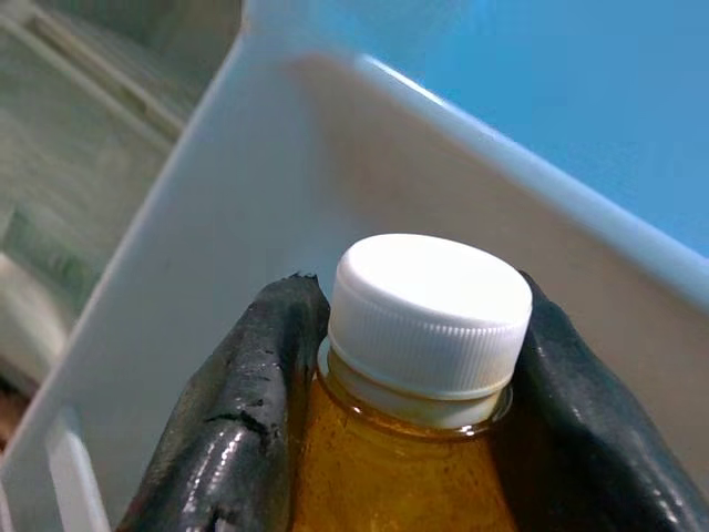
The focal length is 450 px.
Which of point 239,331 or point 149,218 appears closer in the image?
point 239,331

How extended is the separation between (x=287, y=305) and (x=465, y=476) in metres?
0.039

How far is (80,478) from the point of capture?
191 mm

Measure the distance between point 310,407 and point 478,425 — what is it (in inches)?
1.00

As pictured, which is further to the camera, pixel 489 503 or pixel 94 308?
pixel 94 308

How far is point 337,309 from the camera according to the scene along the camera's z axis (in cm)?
6.7

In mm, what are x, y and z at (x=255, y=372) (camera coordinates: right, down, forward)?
(-14, 16, 62)

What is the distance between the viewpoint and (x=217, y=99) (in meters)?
0.163

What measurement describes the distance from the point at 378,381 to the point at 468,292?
0.72 inches

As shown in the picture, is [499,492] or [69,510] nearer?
[499,492]

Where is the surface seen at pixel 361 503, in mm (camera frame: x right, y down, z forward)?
(1, 36, 65)

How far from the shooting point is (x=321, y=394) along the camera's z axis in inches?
2.73

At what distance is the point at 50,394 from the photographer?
0.204m

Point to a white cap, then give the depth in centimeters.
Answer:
[430,297], 6.2 centimeters

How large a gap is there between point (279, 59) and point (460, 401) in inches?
5.37

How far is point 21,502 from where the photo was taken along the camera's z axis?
208mm

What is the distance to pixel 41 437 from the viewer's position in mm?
207

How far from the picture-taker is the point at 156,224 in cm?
18.0
